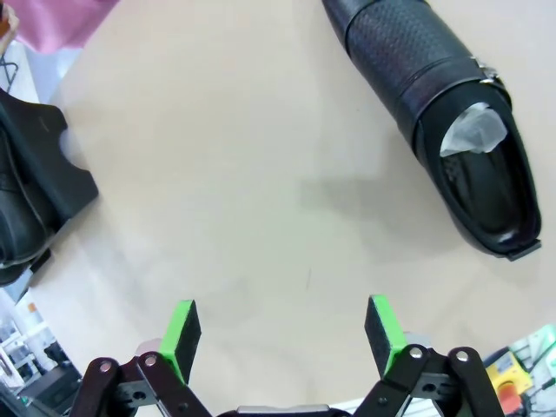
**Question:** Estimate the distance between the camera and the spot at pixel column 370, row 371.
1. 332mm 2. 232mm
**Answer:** 1

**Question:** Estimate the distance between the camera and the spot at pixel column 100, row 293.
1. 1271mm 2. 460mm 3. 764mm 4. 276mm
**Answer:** 2

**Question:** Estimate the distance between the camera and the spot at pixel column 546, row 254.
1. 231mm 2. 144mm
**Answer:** 1

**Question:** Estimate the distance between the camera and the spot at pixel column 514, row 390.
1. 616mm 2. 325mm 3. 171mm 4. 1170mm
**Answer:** 2

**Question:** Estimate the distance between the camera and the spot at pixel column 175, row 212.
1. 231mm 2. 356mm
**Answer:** 2

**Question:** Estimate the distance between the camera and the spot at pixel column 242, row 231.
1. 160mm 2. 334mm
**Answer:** 2

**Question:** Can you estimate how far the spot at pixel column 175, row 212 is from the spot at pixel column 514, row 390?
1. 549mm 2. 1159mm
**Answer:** 1

